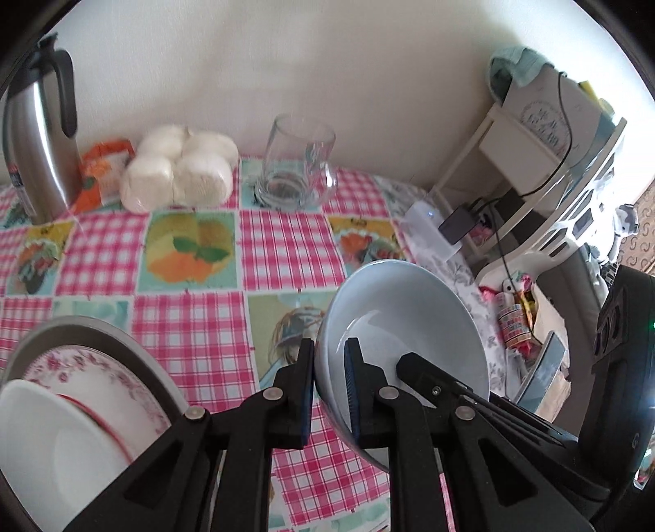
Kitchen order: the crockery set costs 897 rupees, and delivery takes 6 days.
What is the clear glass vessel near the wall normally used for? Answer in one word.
Drinking

The pale blue bowl at (401, 303) and the point at (152, 165): which is further from the camera? Reply in plain English.
The point at (152, 165) is farther.

How far off is the checked tablecloth at (278, 242) from whoever took this picture? Answer in centimeters. Reply in plain English.
The camera is 30.4 centimeters from the checked tablecloth at (278, 242).

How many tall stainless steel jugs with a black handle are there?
There is one.

Can you estimate how far the pale blue bowl at (401, 303) is from the checked tablecloth at (278, 242)? Answer in centimeters. Reply in plain English.
~19.3 centimeters

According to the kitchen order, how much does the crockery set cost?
The crockery set costs 897 rupees.

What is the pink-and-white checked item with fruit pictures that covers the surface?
A tablecloth

